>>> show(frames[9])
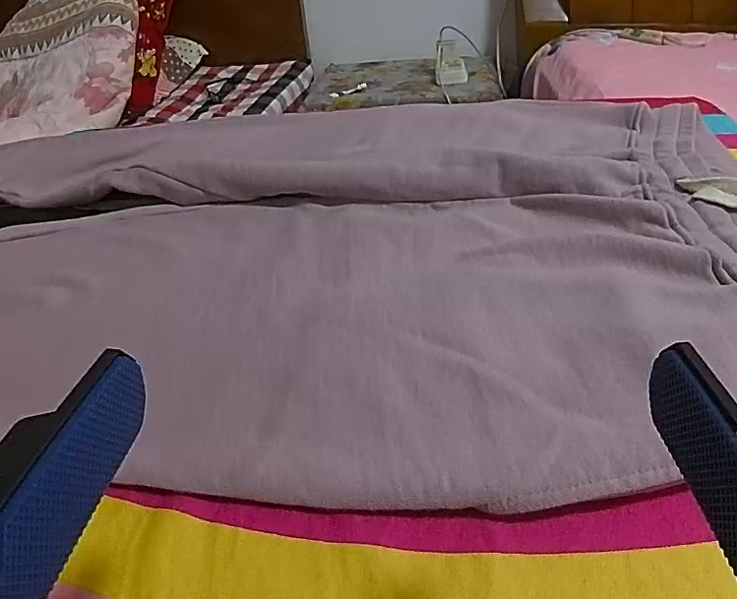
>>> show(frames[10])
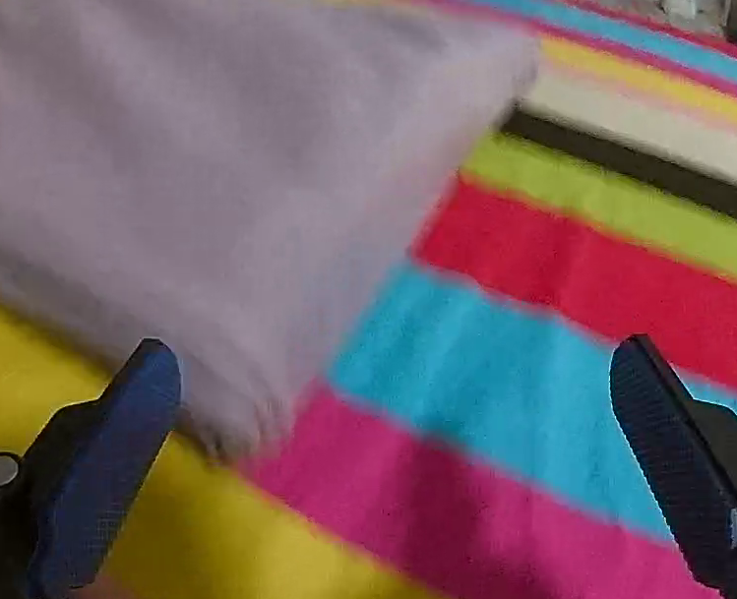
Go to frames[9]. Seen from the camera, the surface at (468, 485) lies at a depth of 21.0 cm.
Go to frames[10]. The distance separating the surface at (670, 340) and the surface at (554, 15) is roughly 36.2 cm.
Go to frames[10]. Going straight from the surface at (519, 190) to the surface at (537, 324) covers 7.9 cm.
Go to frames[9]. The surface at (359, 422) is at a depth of 24.8 cm.
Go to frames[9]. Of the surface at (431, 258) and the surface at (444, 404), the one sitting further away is the surface at (431, 258).
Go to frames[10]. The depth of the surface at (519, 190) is 25.9 cm.
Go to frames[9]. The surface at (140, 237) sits 40.2 cm from the camera.
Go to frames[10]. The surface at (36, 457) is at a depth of 7.8 cm.
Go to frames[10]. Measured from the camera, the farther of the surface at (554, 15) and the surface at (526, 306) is the surface at (554, 15).
